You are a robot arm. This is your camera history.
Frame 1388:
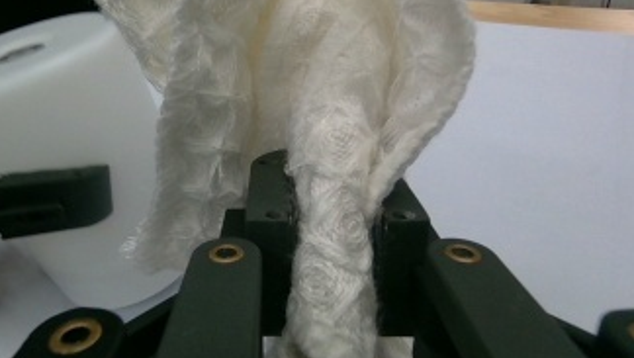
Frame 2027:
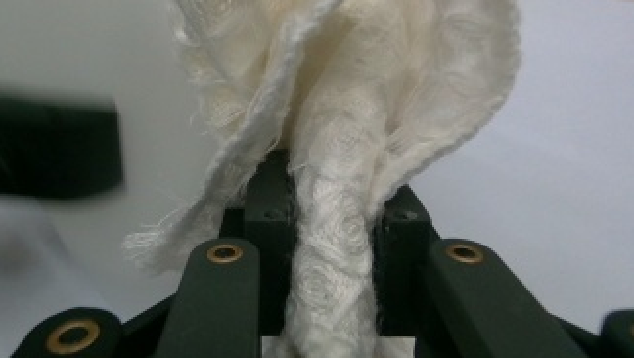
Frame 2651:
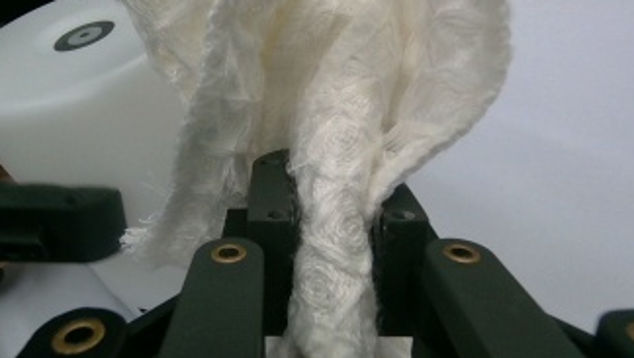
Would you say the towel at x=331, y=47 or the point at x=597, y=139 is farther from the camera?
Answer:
the point at x=597, y=139
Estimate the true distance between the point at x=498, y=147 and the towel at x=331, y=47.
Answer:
16.7 cm
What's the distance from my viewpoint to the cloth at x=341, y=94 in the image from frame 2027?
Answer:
8.8 cm
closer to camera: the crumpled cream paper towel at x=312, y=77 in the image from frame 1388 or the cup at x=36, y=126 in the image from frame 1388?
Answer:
the crumpled cream paper towel
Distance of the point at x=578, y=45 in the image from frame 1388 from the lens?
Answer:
34.3 cm
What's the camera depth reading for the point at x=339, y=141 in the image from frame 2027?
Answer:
8.5 cm
